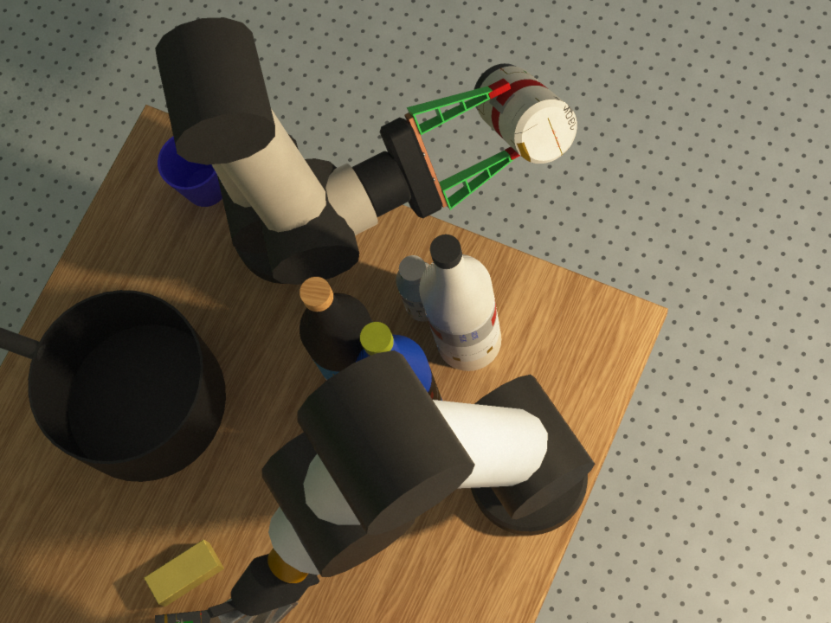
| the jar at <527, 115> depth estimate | 1.45 metres. |
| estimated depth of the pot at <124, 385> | 1.63 metres. |
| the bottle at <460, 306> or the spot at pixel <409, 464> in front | The spot at pixel <409, 464>. |
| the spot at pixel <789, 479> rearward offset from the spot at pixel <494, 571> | 0.61 metres. |
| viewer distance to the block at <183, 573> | 1.52 metres. |
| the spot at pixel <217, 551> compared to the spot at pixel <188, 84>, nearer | The spot at pixel <188, 84>. |
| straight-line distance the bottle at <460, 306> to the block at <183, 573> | 0.44 metres. |
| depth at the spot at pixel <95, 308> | 1.57 metres. |
